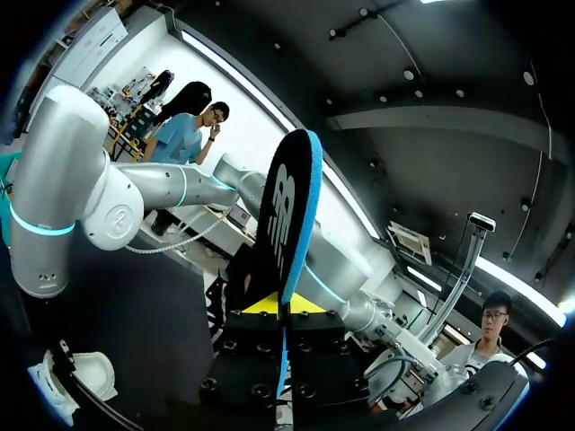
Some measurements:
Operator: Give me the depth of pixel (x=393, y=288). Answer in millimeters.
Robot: Somewhere near 5374 mm.
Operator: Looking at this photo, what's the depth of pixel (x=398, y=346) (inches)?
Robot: 16.1 in.
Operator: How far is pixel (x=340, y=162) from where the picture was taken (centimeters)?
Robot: 333.9 cm or so.
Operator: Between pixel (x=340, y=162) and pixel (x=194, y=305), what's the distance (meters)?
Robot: Best guess: 3.347 m.
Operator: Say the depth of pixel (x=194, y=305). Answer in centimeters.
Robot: 66.9 cm.
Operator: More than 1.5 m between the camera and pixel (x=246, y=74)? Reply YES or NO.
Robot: YES.
